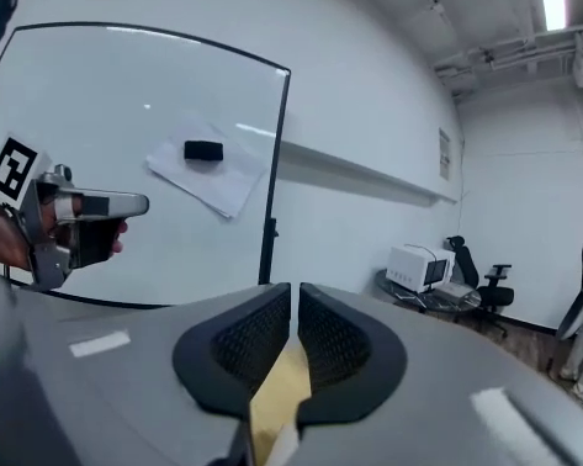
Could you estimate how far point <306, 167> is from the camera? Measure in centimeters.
~102.1 cm
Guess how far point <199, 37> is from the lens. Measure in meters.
~0.389 m
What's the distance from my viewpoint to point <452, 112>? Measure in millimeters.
~1734 mm
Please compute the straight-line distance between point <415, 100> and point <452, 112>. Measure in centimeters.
~126.9 cm
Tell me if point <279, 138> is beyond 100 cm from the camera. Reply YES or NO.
NO
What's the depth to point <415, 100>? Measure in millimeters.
~1245 mm
